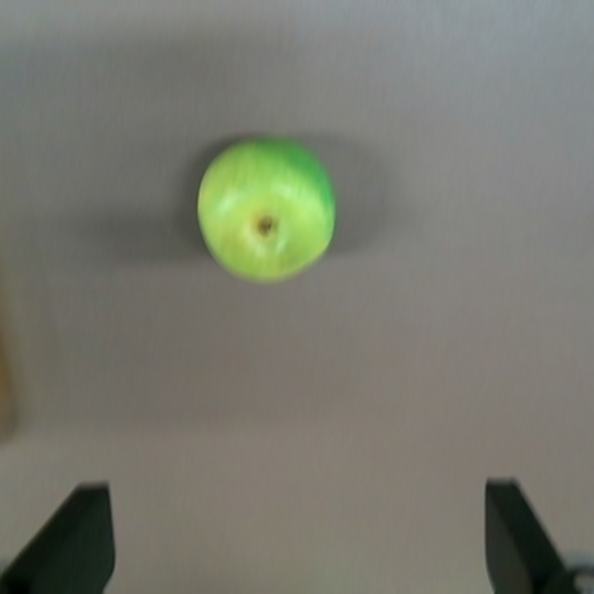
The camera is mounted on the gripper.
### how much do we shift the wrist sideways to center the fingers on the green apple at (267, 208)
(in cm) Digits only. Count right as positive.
-3

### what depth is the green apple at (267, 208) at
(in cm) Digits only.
35

